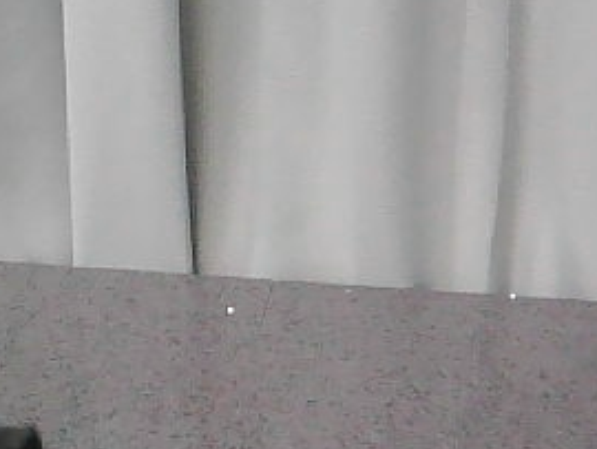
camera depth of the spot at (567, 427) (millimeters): 669
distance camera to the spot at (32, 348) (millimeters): 753
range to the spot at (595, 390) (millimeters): 705
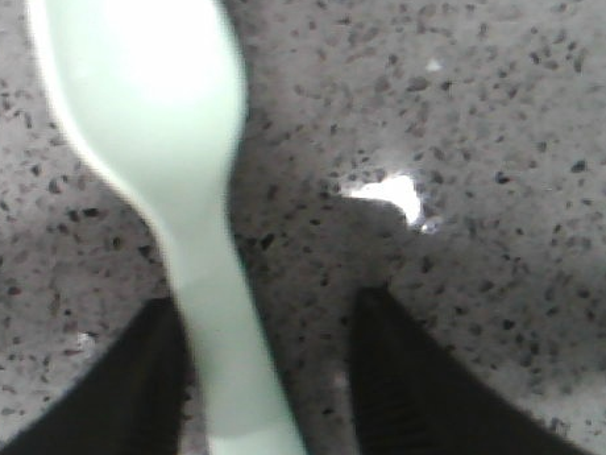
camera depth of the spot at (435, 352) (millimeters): 97
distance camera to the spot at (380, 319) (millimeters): 107
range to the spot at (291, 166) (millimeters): 112
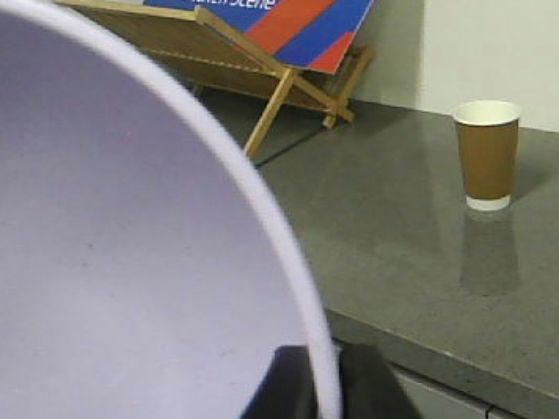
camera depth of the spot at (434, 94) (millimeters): 1391
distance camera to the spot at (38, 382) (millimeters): 160
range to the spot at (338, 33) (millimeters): 1155
